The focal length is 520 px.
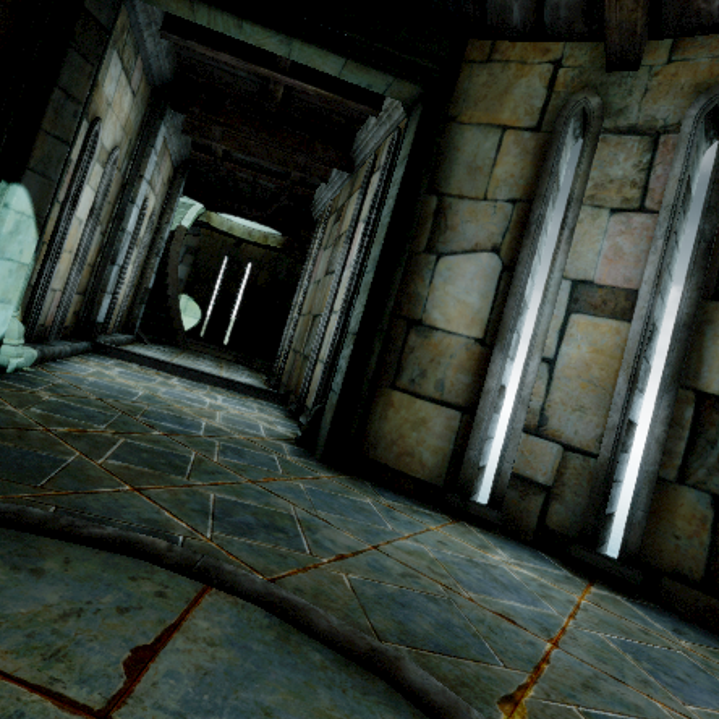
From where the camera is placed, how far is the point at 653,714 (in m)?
2.23

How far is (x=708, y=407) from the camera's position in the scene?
3.76 m

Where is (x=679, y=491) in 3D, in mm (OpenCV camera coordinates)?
(2097, 847, 3785)

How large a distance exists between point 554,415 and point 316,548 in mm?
2350

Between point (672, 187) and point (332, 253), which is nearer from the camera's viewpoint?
point (672, 187)

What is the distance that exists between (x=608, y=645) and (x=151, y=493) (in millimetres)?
2360

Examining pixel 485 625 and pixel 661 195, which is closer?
pixel 485 625

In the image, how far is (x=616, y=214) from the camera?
4214 mm

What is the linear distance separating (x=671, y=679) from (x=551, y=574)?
1052 millimetres

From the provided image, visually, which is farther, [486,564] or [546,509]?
[546,509]

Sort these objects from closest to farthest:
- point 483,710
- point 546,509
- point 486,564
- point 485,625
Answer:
point 483,710 → point 485,625 → point 486,564 → point 546,509

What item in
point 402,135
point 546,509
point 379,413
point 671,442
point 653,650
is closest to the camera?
point 653,650

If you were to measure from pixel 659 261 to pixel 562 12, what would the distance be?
2166mm

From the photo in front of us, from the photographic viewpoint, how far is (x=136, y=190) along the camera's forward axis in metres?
7.10

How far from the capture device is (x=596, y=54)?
439 cm

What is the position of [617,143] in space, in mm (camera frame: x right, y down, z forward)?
(2071, -1770, 4265)

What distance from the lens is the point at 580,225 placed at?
4.31 meters

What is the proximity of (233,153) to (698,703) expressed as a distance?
411 inches

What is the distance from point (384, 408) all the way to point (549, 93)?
3.11m

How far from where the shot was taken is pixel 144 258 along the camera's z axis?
1029cm

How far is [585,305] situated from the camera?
167 inches

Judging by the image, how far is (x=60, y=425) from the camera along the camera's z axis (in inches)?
130

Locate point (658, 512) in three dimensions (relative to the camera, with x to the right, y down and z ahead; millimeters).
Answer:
(1983, 1000, 3837)
